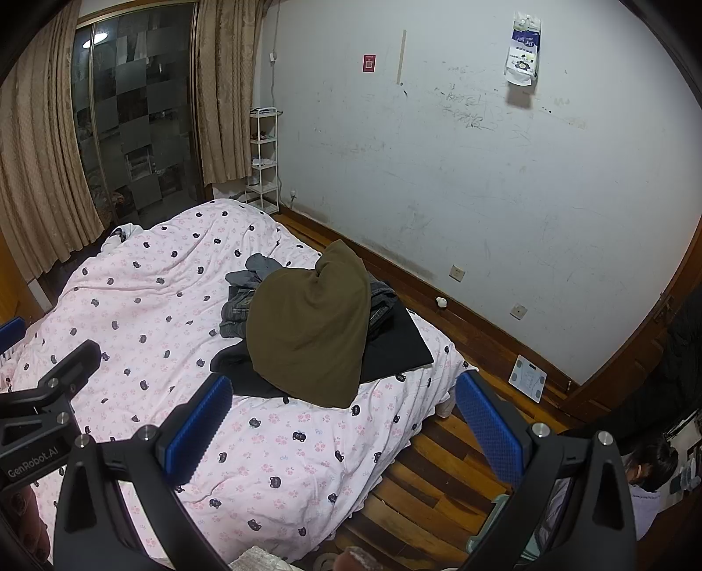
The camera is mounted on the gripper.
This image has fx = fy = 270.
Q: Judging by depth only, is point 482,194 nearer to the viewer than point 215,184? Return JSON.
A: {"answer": true}
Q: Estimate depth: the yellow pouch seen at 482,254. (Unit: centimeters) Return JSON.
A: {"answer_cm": null}
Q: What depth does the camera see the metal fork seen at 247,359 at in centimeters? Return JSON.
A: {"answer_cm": null}
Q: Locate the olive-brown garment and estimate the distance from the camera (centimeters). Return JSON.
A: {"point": [312, 325], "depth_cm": 68.9}
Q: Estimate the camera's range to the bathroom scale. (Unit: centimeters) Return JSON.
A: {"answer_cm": 127.4}
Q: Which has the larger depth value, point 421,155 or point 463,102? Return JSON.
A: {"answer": "point 421,155"}
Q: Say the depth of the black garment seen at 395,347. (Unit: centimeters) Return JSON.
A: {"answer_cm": 78.1}
